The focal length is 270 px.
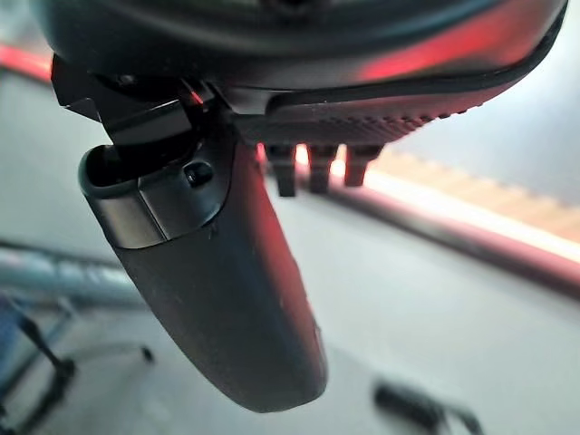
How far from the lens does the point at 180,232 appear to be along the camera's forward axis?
5.7cm

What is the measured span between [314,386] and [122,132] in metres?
0.129

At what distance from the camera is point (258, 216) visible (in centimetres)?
6.4

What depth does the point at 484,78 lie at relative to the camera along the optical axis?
67 mm

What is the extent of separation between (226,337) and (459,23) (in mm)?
92

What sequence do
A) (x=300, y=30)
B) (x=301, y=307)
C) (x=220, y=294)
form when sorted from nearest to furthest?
(x=300, y=30) → (x=220, y=294) → (x=301, y=307)

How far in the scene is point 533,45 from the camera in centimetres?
6.3

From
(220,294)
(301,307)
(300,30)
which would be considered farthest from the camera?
(301,307)

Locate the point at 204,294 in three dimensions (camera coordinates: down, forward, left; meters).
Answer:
(0.017, 0.068, 0.021)

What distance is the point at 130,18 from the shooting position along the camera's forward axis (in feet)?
0.165

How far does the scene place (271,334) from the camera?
87 millimetres

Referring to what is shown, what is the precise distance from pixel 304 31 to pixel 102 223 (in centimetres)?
5.6

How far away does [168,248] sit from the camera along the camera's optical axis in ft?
0.199

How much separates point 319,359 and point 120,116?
12.2 centimetres

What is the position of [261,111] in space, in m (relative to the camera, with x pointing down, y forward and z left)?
(-0.027, 0.064, 0.006)

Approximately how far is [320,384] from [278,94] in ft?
0.434

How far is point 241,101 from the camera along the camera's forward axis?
6.1cm

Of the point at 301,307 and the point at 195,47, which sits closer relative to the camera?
the point at 195,47

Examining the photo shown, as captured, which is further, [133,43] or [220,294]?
[220,294]

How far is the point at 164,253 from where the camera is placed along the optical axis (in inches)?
2.43

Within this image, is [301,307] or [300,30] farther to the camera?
[301,307]

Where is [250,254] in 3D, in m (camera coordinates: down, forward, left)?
(0.006, 0.064, 0.009)

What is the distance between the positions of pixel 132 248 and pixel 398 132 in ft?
0.240
